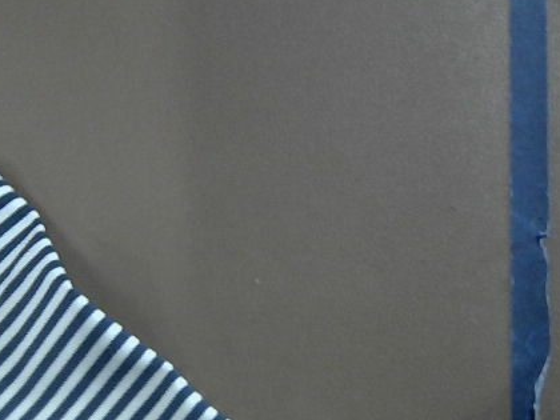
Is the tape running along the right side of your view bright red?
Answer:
No, the tape on the right is blue.
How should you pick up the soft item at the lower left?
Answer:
Pinch a fold of the fabric gently.
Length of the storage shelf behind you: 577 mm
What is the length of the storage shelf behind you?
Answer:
577 mm
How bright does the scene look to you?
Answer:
Rather dim, with muted lighting.
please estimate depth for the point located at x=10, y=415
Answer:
18.1cm.
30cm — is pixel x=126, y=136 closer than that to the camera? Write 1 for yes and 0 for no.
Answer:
1
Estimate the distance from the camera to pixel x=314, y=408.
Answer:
17.1cm.
